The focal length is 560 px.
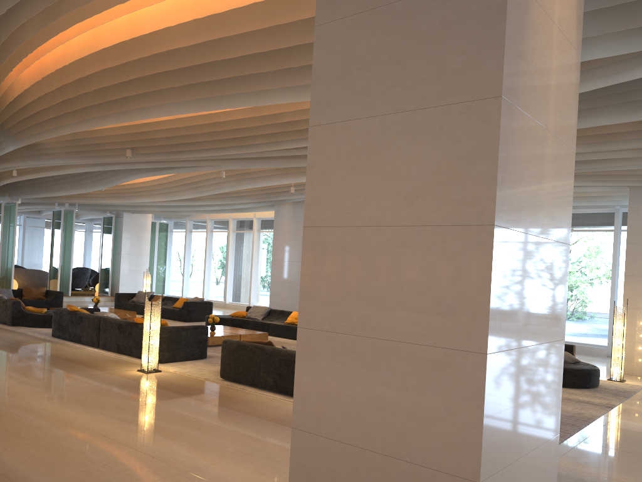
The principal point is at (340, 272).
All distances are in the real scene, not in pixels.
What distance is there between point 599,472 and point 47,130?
29.7 ft

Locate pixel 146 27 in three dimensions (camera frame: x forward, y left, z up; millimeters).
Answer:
(5651, 1970, 2496)

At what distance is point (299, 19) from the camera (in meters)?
4.94

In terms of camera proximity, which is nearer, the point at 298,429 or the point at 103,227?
the point at 298,429

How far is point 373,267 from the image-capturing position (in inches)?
123

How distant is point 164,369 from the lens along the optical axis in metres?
8.43

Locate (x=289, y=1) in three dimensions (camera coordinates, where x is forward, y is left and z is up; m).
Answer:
(5.01, 0.45, 2.44)

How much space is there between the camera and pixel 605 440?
5.86 m

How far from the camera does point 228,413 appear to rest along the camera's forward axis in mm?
6105

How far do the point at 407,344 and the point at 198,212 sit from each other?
18423 mm

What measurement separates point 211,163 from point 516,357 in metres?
8.63

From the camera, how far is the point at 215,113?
8.62 m

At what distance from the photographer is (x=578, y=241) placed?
13.8 metres

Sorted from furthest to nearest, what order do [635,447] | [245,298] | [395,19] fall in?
[245,298]
[635,447]
[395,19]

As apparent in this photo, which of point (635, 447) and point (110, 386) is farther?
point (110, 386)

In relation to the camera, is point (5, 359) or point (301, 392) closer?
point (301, 392)

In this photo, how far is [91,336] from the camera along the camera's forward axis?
33.0 ft

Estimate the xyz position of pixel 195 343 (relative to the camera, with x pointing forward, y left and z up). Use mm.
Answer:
(9244, 2410, -1171)

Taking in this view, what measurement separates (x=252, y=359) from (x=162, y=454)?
109 inches

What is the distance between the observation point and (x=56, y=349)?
9.64 metres

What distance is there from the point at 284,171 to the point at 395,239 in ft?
30.0

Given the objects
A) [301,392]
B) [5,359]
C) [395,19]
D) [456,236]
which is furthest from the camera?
[5,359]

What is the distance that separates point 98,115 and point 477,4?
6417 mm
